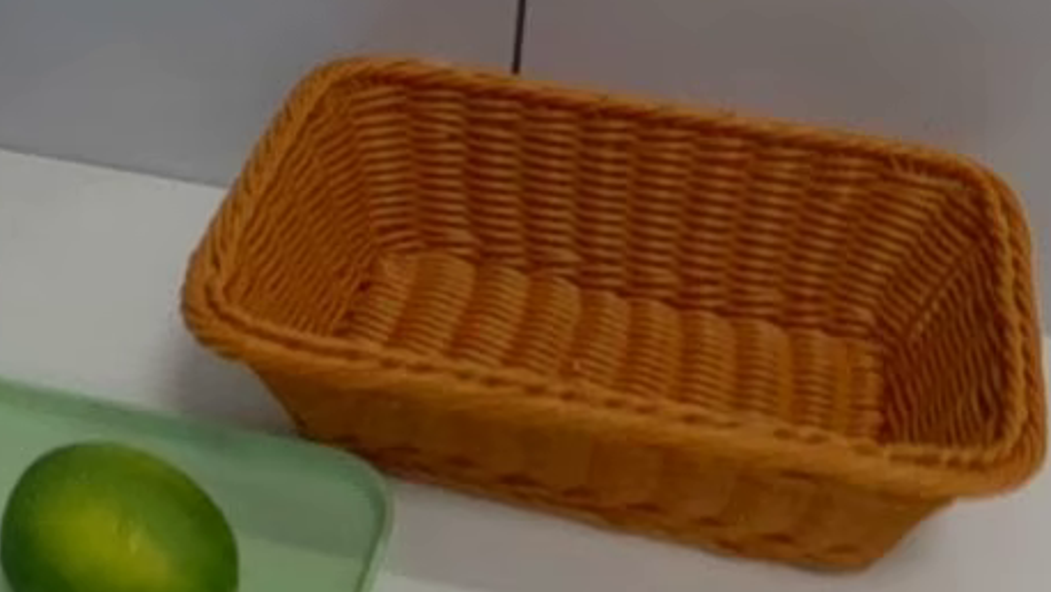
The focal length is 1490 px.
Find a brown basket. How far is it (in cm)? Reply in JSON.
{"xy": [655, 320], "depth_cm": 62.7}
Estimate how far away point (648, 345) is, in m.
0.614
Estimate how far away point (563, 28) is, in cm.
61.1
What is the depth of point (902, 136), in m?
0.605
